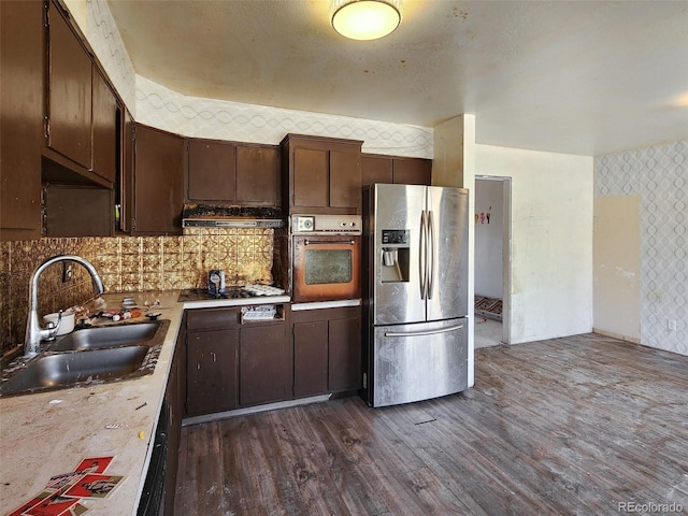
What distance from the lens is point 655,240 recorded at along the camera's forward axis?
4.71 m

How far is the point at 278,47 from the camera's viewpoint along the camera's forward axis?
7.72 ft

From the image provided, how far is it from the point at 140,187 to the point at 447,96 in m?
2.51

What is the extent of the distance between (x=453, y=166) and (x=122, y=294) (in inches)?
128

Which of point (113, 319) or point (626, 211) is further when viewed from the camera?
point (626, 211)

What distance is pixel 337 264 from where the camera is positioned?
10.6ft

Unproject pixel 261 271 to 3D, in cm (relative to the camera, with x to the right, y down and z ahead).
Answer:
(-80, 13, 356)

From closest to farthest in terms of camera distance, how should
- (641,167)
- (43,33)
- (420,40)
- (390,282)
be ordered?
(43,33) < (420,40) < (390,282) < (641,167)

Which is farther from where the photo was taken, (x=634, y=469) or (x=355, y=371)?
(x=355, y=371)

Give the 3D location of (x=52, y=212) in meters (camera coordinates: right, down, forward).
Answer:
(-1.56, -0.24, 1.96)

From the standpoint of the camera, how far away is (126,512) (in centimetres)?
72

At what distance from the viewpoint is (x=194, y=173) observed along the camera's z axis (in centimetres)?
317

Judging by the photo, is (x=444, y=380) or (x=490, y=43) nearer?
(x=490, y=43)

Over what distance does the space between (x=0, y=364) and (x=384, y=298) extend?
239 centimetres

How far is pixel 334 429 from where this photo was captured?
2.80 meters

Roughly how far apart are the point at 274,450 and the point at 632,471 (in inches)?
90.3

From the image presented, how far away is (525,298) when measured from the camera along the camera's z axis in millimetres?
4941

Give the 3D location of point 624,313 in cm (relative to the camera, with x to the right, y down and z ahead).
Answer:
(389, 77, 509)

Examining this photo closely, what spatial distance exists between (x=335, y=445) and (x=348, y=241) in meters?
1.62

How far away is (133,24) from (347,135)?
2037mm

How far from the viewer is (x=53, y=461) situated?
2.94 feet

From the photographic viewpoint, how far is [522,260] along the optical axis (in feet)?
16.2

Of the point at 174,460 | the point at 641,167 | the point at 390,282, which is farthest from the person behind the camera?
the point at 641,167
